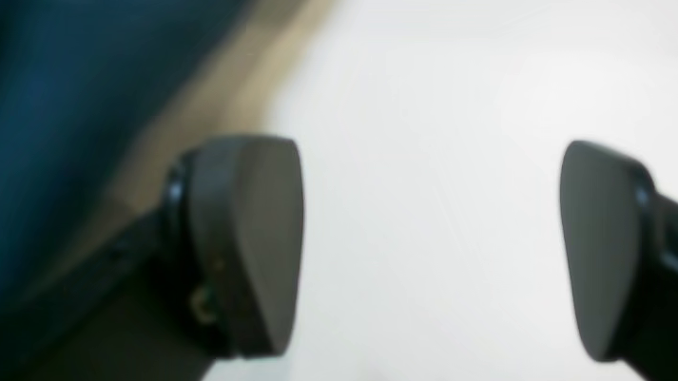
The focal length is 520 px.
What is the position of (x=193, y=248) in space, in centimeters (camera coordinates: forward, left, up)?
(8.0, 2.1, -0.9)

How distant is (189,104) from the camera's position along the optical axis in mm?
203

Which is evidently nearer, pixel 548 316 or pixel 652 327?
pixel 652 327

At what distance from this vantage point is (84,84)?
18.2cm

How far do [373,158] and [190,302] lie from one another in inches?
5.14

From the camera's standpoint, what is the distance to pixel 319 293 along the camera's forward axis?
0.203 metres

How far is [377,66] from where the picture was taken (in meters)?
0.209

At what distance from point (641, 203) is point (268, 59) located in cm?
15.9

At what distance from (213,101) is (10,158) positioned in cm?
6.4

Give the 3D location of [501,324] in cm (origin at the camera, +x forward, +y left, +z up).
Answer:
(20.8, -6.8, -5.6)

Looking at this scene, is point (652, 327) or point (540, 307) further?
point (540, 307)

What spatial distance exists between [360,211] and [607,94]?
4.77 inches

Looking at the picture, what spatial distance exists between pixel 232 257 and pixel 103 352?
0.020 m

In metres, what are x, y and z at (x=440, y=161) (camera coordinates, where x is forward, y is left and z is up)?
(0.209, -0.042, 0.012)

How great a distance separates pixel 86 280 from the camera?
0.255 ft

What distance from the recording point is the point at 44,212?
0.592ft

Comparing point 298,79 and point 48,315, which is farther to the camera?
point 298,79

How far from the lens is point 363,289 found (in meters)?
0.204

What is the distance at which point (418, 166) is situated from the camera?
0.682 feet

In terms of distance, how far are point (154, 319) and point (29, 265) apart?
4.69 inches

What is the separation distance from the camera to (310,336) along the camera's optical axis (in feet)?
0.662
